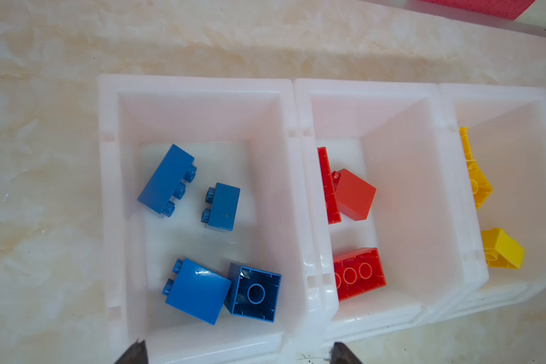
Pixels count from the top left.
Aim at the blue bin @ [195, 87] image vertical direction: Up.
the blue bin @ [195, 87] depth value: 158 mm.
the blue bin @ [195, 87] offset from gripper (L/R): 24 mm to the left.
